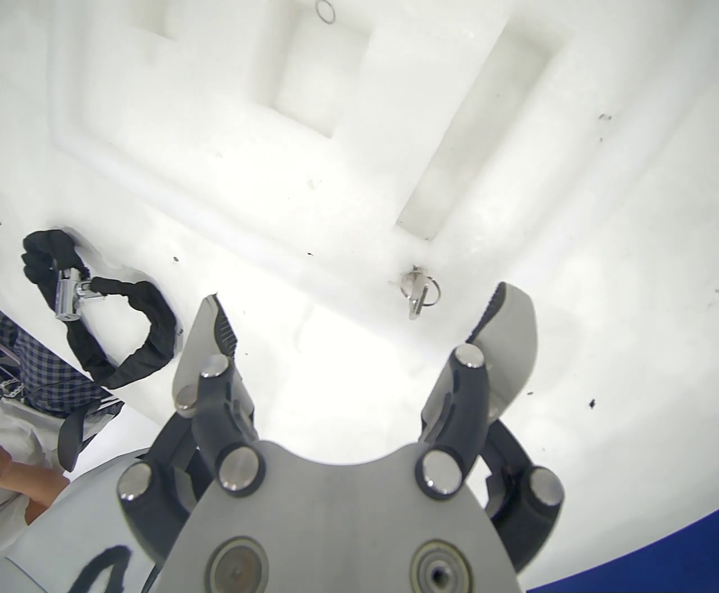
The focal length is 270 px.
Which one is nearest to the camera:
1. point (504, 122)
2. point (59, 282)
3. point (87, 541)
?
point (504, 122)

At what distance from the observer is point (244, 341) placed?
251mm

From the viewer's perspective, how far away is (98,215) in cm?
23.7

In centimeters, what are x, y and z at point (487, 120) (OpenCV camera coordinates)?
(5.9, -7.1, 11.2)

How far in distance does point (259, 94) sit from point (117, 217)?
0.194 meters

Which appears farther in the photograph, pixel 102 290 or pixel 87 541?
pixel 87 541

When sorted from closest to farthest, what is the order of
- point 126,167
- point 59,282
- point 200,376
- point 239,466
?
1. point 239,466
2. point 200,376
3. point 126,167
4. point 59,282

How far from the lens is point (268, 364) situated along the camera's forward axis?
0.256m

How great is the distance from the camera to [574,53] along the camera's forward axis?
0.094 m

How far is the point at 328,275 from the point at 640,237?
17.6cm

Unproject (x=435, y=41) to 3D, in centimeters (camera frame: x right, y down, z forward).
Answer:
(3.5, -10.2, 10.6)

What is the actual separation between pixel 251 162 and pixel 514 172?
0.134m

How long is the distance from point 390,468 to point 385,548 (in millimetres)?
14

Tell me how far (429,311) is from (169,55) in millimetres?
200

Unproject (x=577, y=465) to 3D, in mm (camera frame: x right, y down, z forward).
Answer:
(187, 150, 202)

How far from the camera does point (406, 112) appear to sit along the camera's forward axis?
0.392 ft

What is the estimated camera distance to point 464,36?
0.103m

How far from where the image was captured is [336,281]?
0.161 m

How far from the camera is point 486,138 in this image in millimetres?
115

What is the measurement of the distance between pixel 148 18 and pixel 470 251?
0.213m

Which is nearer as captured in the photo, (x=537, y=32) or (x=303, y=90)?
(x=537, y=32)

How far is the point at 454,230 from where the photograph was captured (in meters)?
0.133

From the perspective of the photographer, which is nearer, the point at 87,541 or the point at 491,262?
the point at 491,262
